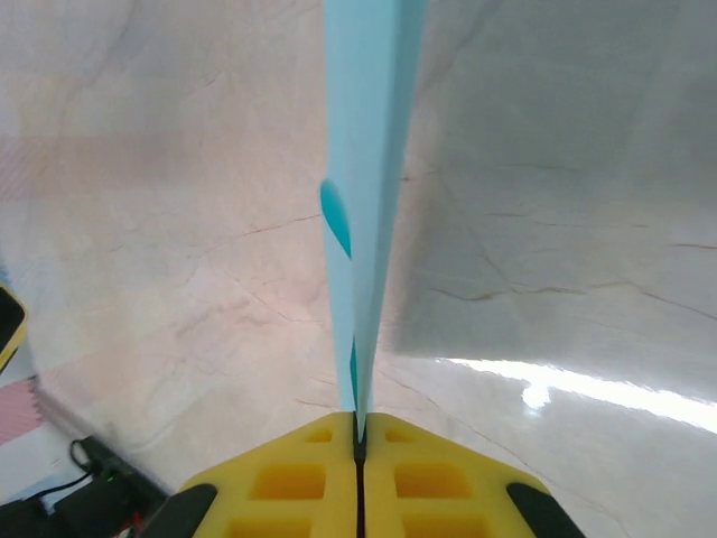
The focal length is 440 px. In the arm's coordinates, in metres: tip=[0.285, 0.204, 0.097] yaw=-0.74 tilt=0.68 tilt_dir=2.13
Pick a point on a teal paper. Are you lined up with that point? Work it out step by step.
Teal paper: at (372, 39)
Spot straight below the gripper: (508, 310)
Error right in the picture ≈ -0.057 m
Error up in the picture ≈ 0.097 m
Picture right, in the arm's axes = (cos(yaw), sin(yaw)) = (cos(-0.74), sin(-0.74)) = (0.738, -0.674)
Picture up, in the arm's axes = (-sin(yaw), cos(yaw)) = (0.674, 0.738)
Move = error right × picture right + error up × picture up = -0.057 × (0.738, -0.674) + 0.097 × (0.674, 0.738) = (0.023, 0.110) m
Goal = tip + move = (0.285, 0.204) + (0.023, 0.110) = (0.308, 0.314) m
Length of the move = √(0.023² + 0.110²) = 0.112 m
Lined up (within 0.02 m)? 0.112 ≥ 0.02, so no
